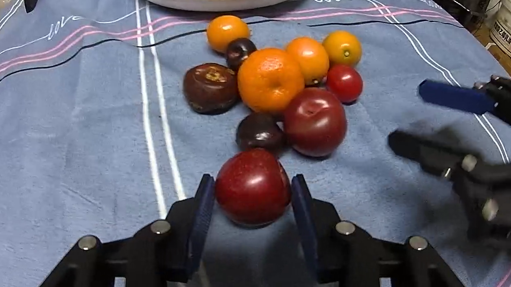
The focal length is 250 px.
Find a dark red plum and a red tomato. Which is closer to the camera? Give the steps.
Dark red plum: pixel (252, 188), depth: about 10.8 cm
Red tomato: pixel (344, 82), depth: about 17.9 cm
Comparison: 10.8 < 17.9
Closer: dark red plum
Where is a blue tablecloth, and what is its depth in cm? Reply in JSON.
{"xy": [48, 123], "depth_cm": 15.6}
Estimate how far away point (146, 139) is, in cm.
15.9
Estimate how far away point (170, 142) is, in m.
0.159
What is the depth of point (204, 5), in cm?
22.9
